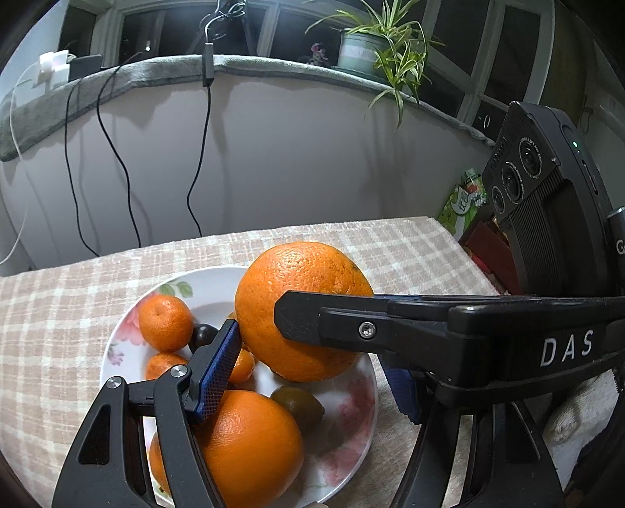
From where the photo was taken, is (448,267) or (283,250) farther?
(448,267)

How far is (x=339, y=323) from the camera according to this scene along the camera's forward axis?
70 mm

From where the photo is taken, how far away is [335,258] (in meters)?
0.111

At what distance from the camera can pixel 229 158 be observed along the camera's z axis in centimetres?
35.6

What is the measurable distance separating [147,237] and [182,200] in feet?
0.348

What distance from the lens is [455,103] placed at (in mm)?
1244

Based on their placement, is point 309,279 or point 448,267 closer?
point 309,279

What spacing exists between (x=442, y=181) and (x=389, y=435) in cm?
69.8

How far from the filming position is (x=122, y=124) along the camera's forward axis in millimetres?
229

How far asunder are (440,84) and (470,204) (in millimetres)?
1172

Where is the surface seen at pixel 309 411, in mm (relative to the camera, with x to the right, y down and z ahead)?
(1, 88, 120)

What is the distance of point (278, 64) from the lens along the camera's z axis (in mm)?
266

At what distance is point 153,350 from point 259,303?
10.2 cm

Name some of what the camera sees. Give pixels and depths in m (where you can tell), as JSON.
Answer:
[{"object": "white flowered plate", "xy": [352, 422], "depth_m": 0.121}, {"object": "greenish fruit", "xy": [299, 405], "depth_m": 0.119}, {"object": "dark round fruit", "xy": [205, 335], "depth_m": 0.143}, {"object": "beige checked cloth", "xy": [59, 332]}]

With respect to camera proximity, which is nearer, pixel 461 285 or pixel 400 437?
pixel 400 437

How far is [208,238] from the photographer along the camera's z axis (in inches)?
9.66

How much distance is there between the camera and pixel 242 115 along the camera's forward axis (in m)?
0.312

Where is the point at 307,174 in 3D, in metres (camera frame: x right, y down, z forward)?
(-0.001, -0.163, 0.443)
